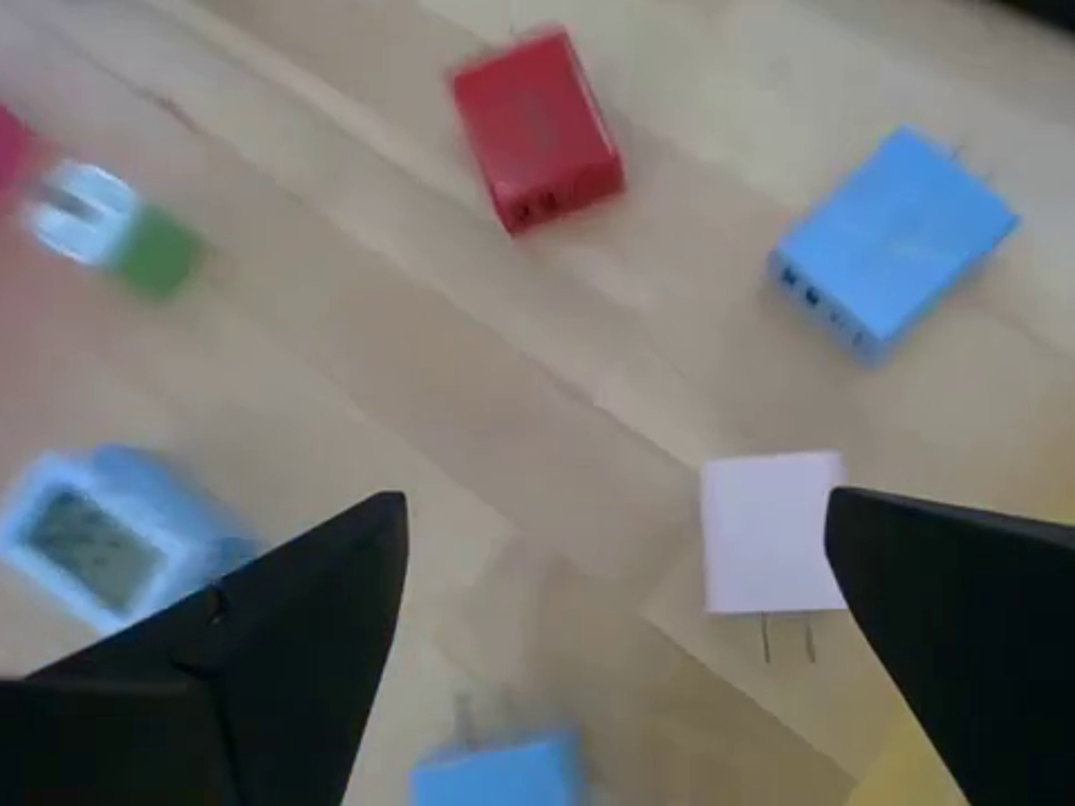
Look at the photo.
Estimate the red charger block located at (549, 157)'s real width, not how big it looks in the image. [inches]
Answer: 1.7in, roughly.
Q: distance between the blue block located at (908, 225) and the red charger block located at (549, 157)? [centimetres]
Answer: Somewhere around 11.2cm.
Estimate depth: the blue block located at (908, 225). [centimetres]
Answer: 21.2cm, roughly.
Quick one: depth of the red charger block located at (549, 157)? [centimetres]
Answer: The camera is 23.8cm from the red charger block located at (549, 157).
